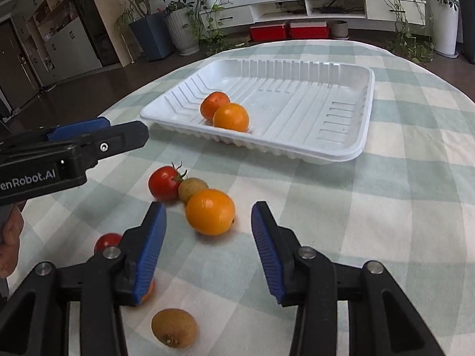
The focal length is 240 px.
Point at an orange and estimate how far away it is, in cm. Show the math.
Position in the image: (210, 212)
Endpoints: (193, 194), (228, 230)
Apparent size = √((228 − 193)² + (230 − 194)²) = 50 px
Actual size ≈ 3.7 cm
Distance from the camera = focal length × actual size ÷ apparent size = 240 × 3.7 ÷ 50 = 17.8 cm
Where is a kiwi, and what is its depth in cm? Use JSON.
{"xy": [174, 327], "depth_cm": 10.7}
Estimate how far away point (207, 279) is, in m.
0.151
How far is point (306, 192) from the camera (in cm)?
18.1
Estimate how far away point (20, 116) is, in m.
3.493
